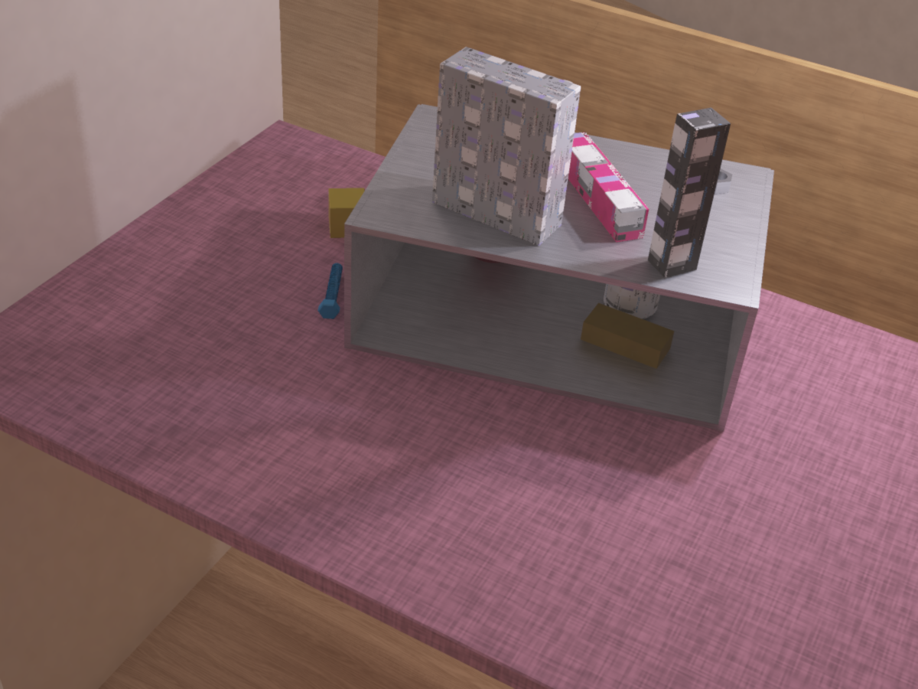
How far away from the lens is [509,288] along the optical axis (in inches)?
65.31

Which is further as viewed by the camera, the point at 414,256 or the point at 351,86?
the point at 351,86

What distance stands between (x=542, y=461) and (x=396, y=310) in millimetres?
321

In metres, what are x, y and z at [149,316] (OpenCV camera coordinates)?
(-0.407, -0.037, 1.578)

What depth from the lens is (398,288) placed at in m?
1.644

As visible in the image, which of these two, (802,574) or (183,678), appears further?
(183,678)

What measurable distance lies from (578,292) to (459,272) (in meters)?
0.169

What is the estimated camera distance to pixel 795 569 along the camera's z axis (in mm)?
1313

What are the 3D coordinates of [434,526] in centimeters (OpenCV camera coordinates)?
(-2.8, 20.1, 132.8)

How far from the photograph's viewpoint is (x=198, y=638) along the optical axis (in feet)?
7.304

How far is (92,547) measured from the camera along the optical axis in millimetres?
1955

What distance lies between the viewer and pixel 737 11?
4.215 m

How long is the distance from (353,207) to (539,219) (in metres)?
0.401

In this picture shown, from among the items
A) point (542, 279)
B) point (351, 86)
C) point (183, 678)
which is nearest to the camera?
point (542, 279)

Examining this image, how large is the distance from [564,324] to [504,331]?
0.275ft

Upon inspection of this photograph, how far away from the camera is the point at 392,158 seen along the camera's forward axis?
5.093 feet

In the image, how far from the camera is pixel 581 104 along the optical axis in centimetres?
209.6
